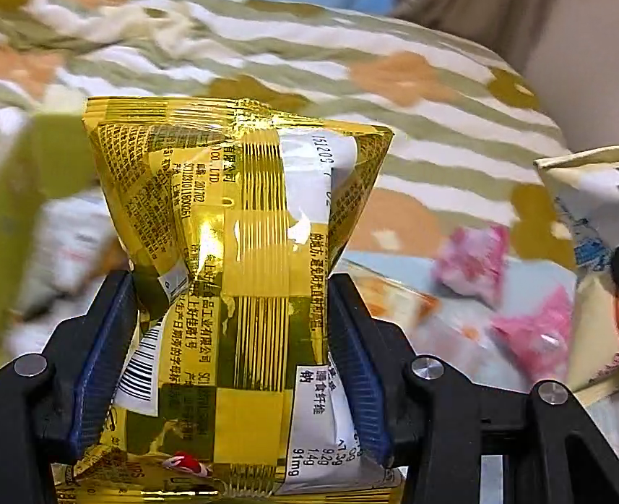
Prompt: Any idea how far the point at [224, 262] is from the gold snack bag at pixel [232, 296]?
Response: 0.7 cm

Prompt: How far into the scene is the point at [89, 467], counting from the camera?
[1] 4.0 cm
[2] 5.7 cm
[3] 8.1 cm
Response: 3

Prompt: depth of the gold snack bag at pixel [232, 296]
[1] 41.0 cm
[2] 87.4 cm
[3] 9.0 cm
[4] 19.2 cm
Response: 3

